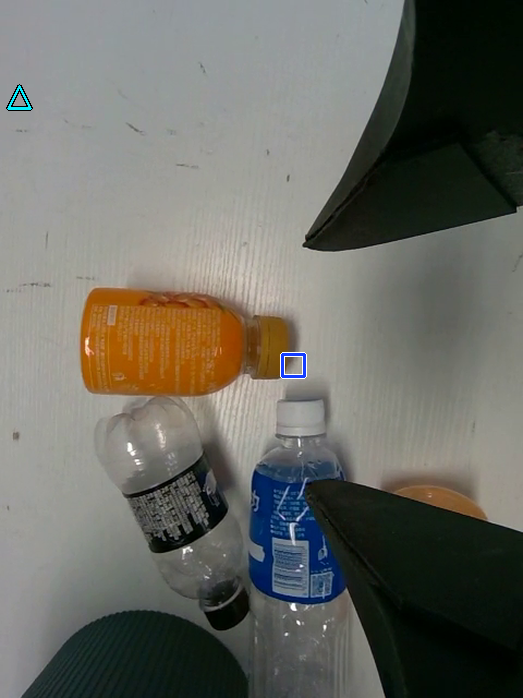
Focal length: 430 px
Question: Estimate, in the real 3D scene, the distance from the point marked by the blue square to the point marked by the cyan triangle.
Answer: roughly 10.4 in

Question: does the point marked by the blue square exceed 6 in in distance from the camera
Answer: yep

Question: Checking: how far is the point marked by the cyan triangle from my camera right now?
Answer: I'd say 11.4 in.

